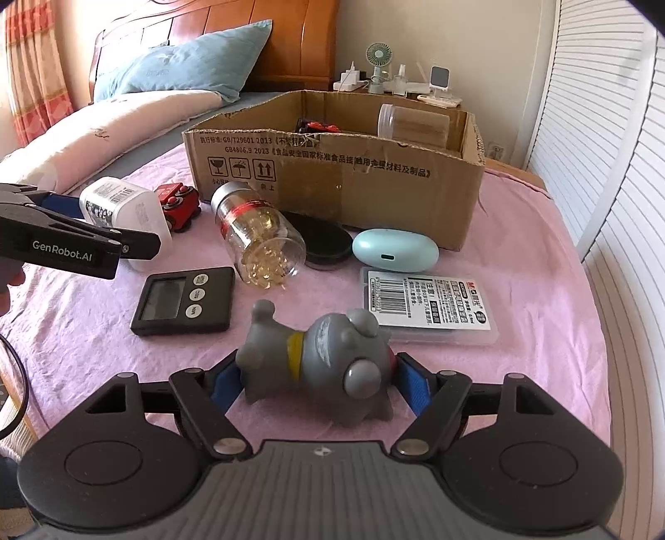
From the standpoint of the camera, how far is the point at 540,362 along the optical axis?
156 millimetres

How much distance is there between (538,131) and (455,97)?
357 mm

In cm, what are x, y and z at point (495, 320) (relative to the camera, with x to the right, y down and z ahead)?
(11.5, 2.3, 18.2)

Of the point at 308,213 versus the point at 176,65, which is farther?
the point at 176,65

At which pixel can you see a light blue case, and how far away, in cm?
(395, 250), 18.4 cm

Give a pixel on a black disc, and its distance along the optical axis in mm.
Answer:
[324,244], 217 mm

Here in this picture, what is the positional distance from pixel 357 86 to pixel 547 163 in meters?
0.735

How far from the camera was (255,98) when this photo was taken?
949 millimetres

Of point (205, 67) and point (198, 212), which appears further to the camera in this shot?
point (205, 67)

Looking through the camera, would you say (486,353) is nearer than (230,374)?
No

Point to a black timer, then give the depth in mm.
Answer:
(183, 301), 182 mm

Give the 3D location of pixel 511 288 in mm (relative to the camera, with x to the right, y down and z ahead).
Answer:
(141, 2, 201)

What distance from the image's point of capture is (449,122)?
348mm

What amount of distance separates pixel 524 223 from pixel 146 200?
0.342 meters

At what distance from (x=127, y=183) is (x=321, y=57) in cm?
105.4

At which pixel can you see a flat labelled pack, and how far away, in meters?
(428, 305), 0.180 meters

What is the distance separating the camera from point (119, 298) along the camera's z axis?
0.194 metres

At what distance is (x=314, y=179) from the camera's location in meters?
0.221

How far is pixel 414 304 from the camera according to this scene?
180 millimetres

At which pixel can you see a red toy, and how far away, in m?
(179, 203), 0.239 m

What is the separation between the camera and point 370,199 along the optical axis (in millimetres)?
216

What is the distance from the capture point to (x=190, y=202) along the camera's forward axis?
0.827ft
